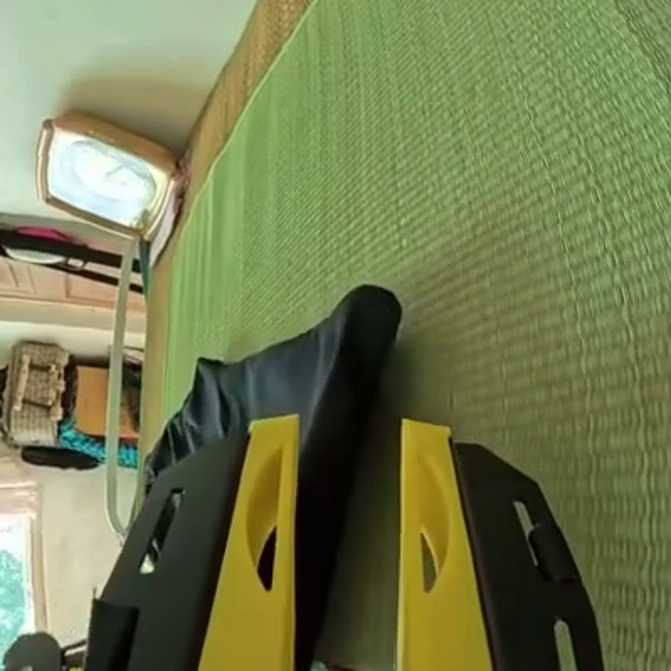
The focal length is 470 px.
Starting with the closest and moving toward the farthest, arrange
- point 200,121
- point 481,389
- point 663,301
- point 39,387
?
1. point 663,301
2. point 481,389
3. point 200,121
4. point 39,387

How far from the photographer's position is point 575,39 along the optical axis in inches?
8.25

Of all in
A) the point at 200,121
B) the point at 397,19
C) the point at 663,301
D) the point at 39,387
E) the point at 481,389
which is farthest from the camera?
the point at 39,387

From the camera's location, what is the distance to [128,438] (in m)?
2.75

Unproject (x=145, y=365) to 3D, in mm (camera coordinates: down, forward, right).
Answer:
(74, 1337, -560)

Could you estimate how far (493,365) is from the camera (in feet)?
0.76

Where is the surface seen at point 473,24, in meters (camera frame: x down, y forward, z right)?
(-0.220, 0.290, 0.091)

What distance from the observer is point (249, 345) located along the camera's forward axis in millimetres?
585

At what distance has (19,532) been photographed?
2877 millimetres

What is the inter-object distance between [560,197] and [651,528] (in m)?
0.15

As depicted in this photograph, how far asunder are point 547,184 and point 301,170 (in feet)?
1.13

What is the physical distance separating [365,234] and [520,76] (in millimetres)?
169

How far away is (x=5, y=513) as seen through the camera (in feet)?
9.06

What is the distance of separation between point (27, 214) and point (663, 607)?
1808mm

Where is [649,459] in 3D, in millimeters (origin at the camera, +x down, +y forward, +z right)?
(41, 150, 119)

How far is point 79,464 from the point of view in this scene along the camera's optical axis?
2942 millimetres

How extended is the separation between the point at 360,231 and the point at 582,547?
0.29 metres

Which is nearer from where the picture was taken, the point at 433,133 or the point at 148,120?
the point at 433,133

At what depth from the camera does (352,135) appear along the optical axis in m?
0.42

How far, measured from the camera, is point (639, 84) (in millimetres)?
176

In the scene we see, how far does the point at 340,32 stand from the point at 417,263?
0.34 metres

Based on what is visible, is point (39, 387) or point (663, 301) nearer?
point (663, 301)

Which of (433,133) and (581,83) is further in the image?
(433,133)
